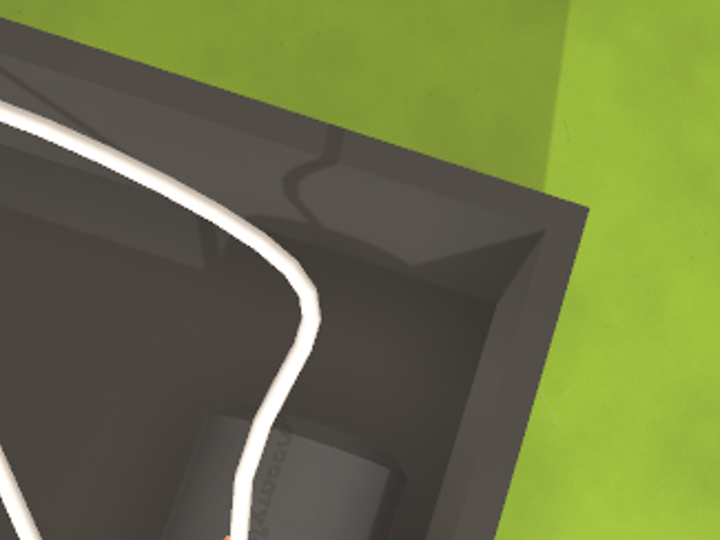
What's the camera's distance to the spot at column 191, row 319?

around 50.2 centimeters

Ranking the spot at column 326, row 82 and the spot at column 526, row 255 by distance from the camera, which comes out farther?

the spot at column 326, row 82

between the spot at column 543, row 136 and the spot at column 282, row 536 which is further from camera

the spot at column 543, row 136

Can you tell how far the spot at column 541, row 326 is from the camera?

around 38.6 centimeters

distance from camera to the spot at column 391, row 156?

around 39.6 centimeters

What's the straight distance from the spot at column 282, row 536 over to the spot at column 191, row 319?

around 11.4 centimeters

